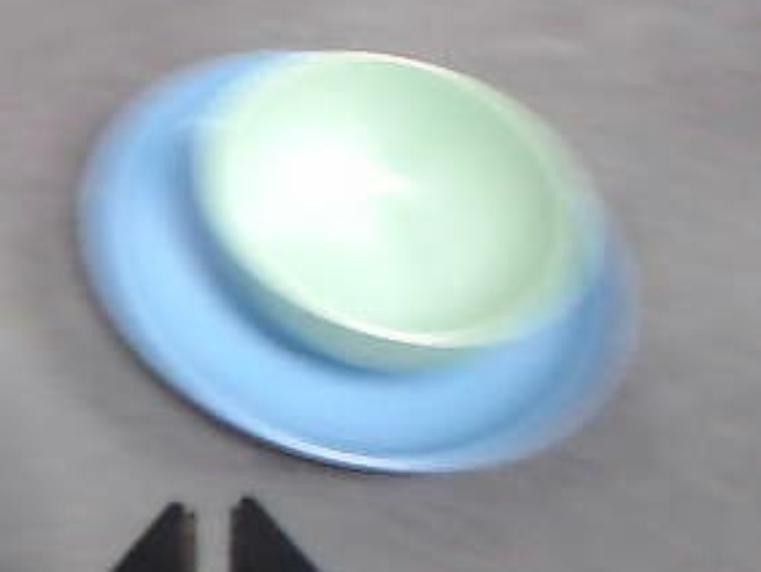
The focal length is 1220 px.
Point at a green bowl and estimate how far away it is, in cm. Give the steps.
Location: (395, 214)
Edge pixels: (203, 210), (586, 210)
Size in the image = 586 - 203 = 383 px
Physical size ≈ 14.0 cm
Distance = focal length × physical size / size in the image = 1220 × 14.0 / 383 = 44.6 cm
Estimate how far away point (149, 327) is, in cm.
44.4
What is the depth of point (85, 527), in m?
0.405
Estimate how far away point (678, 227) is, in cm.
52.4
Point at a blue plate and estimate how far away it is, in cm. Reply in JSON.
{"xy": [478, 411], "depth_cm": 44.2}
